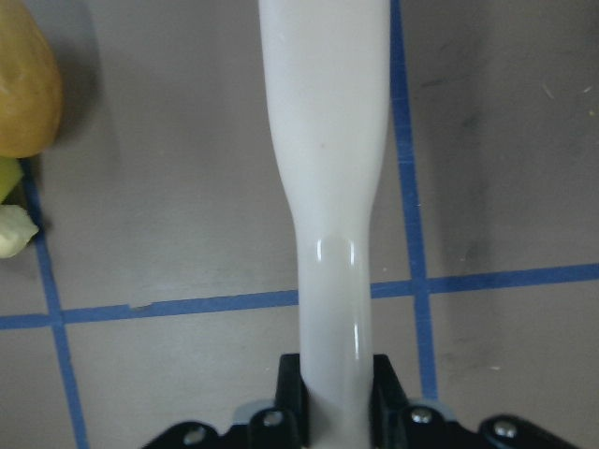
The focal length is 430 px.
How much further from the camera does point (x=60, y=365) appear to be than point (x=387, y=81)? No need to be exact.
15 cm

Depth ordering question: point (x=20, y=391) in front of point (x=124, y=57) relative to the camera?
no

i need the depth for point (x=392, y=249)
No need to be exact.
27 cm

